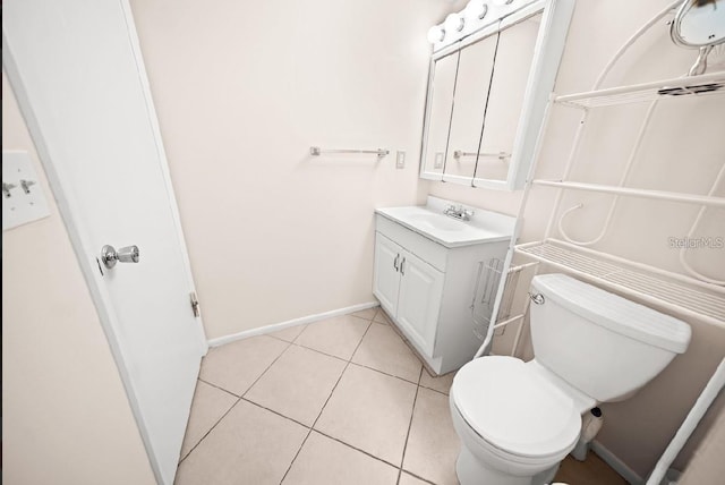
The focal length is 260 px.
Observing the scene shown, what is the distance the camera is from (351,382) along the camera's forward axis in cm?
143

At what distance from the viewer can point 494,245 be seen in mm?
1309

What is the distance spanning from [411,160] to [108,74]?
5.03 ft

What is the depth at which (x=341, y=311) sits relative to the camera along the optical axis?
2.00 m

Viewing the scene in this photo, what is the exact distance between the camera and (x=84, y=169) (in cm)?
65

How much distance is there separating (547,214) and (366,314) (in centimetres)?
137

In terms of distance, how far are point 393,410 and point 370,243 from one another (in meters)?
1.05

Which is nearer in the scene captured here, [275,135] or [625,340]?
[625,340]

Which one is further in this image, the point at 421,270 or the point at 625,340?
the point at 421,270

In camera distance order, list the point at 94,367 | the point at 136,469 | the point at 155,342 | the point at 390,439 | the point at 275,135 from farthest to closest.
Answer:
the point at 275,135
the point at 390,439
the point at 155,342
the point at 136,469
the point at 94,367

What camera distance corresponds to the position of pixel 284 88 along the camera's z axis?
4.50 feet

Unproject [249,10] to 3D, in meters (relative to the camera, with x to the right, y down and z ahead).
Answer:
(-0.53, -1.10, 1.21)

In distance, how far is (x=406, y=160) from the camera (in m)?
1.80

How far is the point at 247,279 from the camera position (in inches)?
64.1

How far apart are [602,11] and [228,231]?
1.95 m

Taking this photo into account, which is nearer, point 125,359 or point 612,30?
point 125,359

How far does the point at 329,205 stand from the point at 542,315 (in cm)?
126

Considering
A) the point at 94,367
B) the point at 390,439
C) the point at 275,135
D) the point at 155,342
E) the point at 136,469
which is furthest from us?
the point at 275,135

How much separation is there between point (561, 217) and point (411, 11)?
4.67ft

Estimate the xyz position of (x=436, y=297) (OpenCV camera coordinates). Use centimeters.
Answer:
(38, 28, 131)

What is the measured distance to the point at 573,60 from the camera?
1.08 m

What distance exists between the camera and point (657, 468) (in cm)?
72

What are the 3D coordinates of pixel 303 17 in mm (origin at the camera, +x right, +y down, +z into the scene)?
(-304, -1151, 1314)
